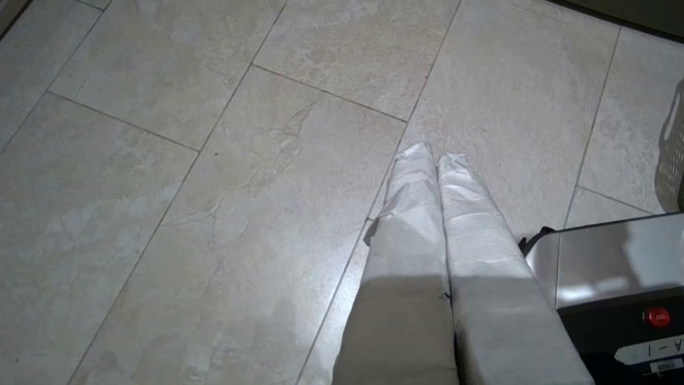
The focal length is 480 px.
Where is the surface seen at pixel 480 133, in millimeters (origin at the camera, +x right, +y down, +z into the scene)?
(267, -113, 898)

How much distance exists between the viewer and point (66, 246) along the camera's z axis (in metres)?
0.89

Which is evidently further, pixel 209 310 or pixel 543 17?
pixel 543 17

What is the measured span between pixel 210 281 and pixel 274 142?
10.94 inches

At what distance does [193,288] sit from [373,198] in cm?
34.8

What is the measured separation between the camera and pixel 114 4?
1039 millimetres

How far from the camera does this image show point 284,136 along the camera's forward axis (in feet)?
3.04

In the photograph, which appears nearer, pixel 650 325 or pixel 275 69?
pixel 650 325

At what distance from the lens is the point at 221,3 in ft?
3.38

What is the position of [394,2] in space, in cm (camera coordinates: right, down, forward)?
(11.1, -40.5, 100.4)

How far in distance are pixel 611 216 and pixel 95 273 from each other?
924mm

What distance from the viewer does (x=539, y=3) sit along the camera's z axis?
97.8 cm

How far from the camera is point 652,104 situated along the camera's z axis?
88.6 centimetres

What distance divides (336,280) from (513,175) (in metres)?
0.38

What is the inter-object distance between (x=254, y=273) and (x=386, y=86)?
436 millimetres

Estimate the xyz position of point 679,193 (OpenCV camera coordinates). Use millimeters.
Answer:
(618, 2, 811)

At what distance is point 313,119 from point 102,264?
1.481 ft

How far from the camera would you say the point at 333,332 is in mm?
810

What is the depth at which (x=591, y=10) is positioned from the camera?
95.5 cm

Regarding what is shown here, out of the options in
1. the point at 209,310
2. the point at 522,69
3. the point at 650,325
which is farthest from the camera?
the point at 522,69

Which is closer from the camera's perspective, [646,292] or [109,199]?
[646,292]

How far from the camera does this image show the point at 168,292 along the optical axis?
0.85 metres

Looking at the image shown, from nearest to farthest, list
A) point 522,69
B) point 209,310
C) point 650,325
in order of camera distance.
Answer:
point 650,325 → point 209,310 → point 522,69
